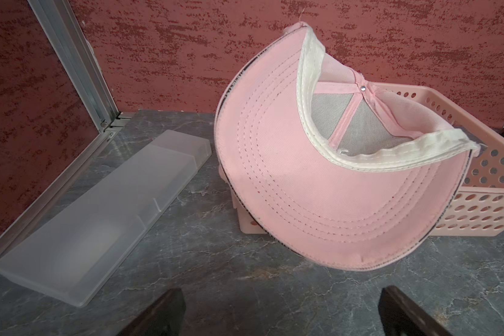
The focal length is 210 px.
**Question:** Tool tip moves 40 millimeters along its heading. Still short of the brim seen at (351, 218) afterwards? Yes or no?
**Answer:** Yes.

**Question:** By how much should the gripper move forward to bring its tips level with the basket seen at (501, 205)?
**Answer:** 118 millimeters.

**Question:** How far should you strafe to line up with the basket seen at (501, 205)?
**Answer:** Right 230 millimeters.

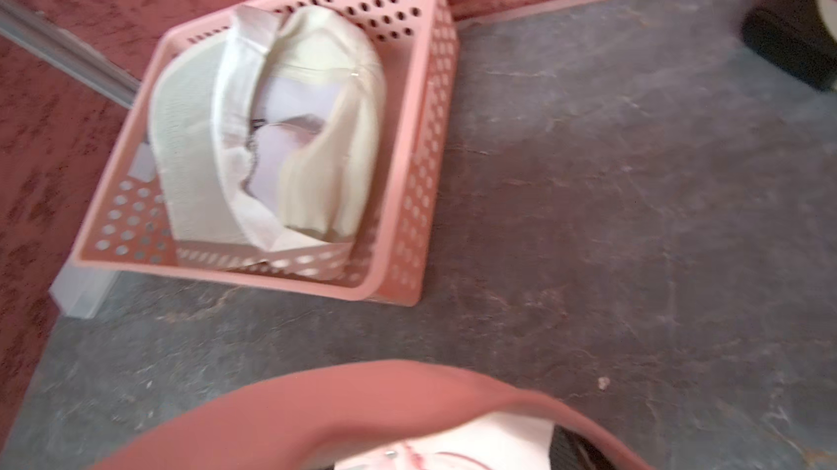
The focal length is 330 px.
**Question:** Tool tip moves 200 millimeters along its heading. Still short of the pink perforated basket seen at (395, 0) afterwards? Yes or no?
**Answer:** Yes.

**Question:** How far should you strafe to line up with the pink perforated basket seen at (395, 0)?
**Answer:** Left 40 millimeters.

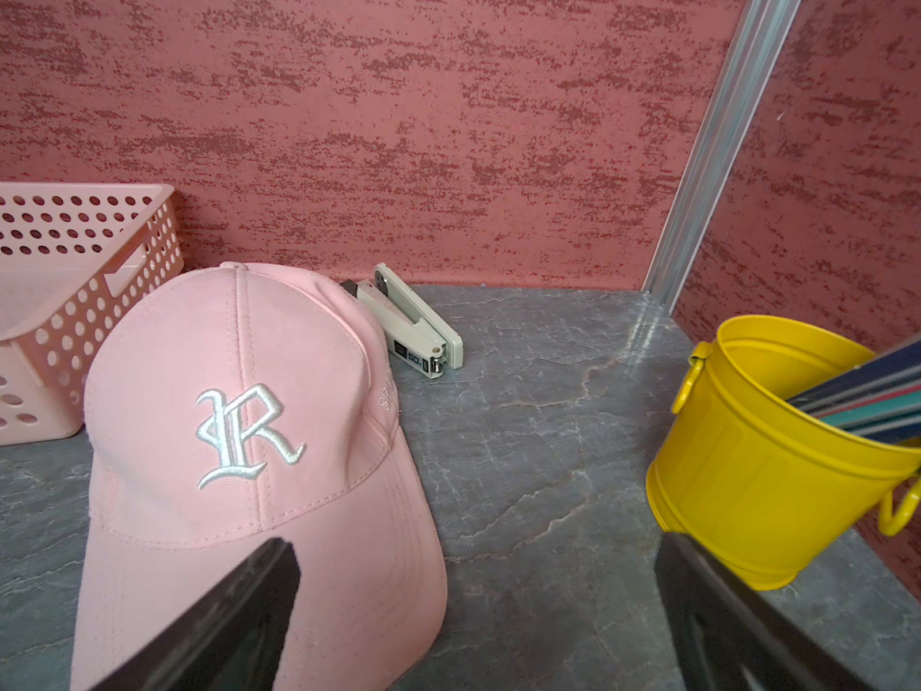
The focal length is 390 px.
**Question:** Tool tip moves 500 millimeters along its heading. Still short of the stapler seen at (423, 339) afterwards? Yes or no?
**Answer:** No.

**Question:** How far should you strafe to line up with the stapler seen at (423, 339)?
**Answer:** Left 44 millimeters.

